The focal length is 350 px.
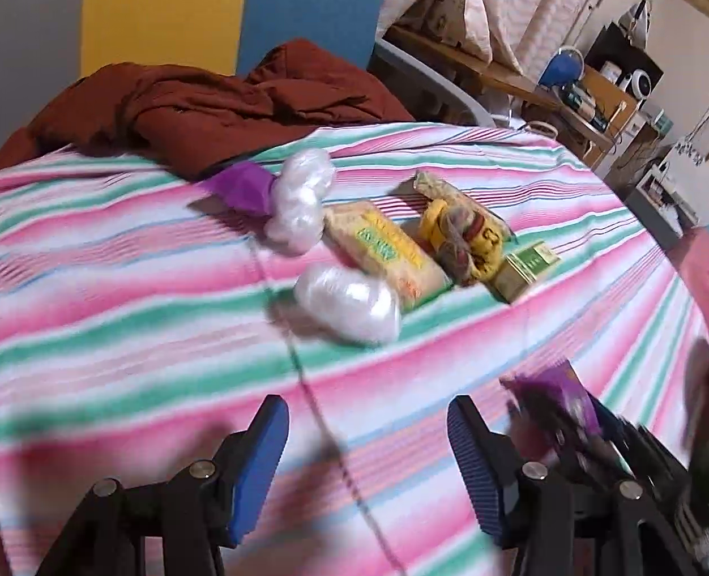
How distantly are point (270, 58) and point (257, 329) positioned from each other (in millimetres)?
555

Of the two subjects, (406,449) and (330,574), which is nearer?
(330,574)

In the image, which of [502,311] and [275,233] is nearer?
[275,233]

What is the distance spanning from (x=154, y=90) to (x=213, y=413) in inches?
10.32

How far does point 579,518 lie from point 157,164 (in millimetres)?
337

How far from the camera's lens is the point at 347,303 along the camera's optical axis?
17.9 cm

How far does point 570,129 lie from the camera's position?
5.148ft

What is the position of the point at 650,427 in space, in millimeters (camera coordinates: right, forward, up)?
(281, 220, -127)

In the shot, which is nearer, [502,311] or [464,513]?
[464,513]

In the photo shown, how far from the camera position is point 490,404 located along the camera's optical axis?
0.658 feet

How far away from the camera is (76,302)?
0.164m

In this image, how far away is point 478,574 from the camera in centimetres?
12.8

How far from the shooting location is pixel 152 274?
0.193m

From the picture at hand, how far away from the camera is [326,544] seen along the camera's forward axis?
0.129m

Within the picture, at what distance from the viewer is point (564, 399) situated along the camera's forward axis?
0.589 feet

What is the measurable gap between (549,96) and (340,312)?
1.325m

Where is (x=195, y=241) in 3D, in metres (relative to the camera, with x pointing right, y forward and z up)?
(-0.108, 0.217, 0.032)

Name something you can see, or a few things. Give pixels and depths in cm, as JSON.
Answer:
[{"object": "dark red cloth", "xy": [217, 101], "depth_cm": 26.6}]
